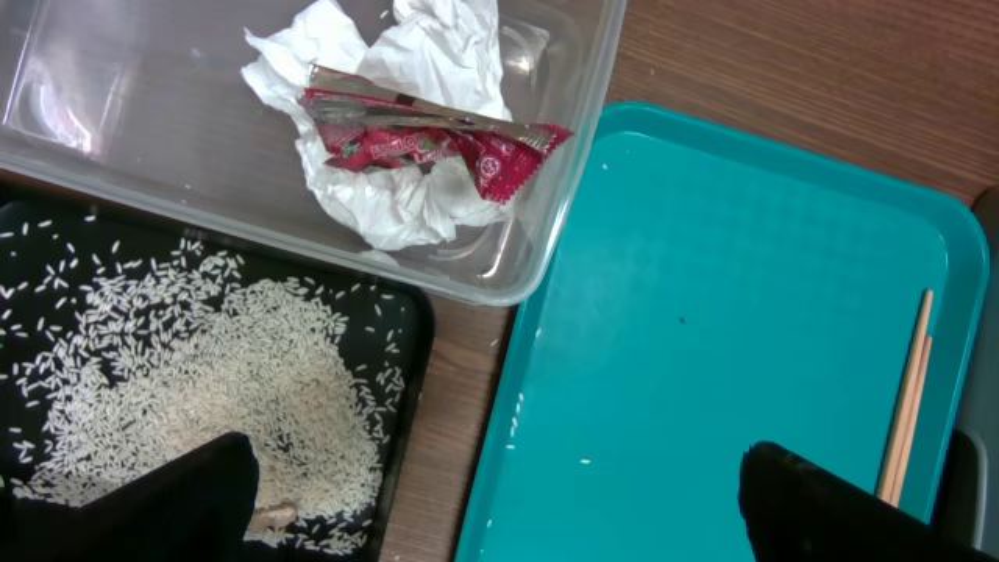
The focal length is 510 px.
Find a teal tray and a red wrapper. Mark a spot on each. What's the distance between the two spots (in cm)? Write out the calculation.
Teal tray: at (715, 319), depth ≈ 33.3 cm
Red wrapper: at (383, 133), depth ≈ 25.7 cm
Difference in the image plane ≈ 22.4 cm
Depth difference = 33.3 − 25.7 = 7.6 cm
Distance = √(difference in the image plane² + depth difference²) = √(22.4² + 7.6²) = 23.7 cm
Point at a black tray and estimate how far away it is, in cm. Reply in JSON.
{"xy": [147, 233], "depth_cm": 29.4}
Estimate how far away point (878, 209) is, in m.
0.346
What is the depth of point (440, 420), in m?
0.318
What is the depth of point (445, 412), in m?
0.318
